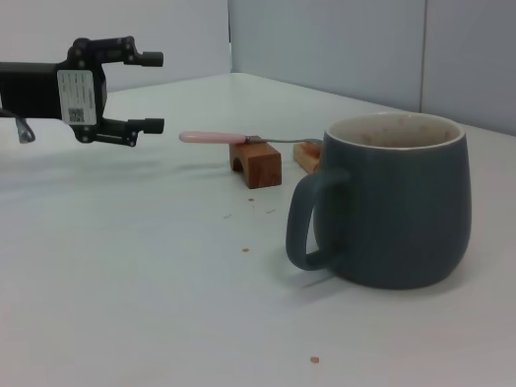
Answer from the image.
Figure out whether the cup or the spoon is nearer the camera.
The cup.
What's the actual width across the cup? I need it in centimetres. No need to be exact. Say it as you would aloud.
Ten centimetres.
